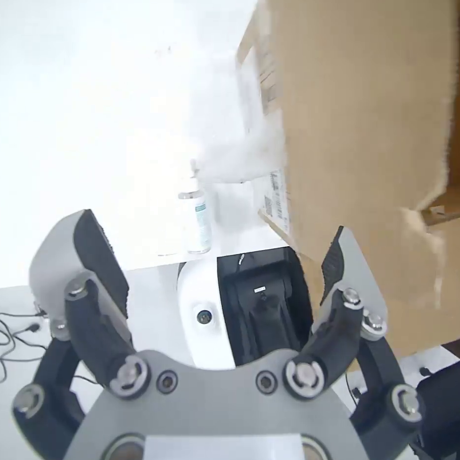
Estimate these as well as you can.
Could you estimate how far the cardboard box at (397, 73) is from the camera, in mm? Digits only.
109

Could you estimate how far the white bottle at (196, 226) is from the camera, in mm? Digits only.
347

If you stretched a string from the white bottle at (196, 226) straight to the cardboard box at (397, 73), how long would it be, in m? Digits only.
0.280

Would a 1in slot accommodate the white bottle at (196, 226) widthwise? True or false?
False.

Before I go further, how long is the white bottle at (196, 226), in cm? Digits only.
12.0

